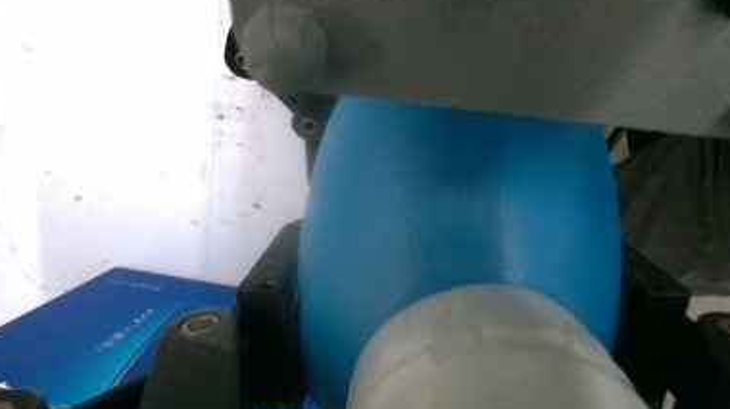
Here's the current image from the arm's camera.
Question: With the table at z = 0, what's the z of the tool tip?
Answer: 23.0 cm

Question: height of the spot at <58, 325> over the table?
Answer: 9.6 cm

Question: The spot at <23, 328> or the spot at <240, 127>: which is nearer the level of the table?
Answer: the spot at <240, 127>

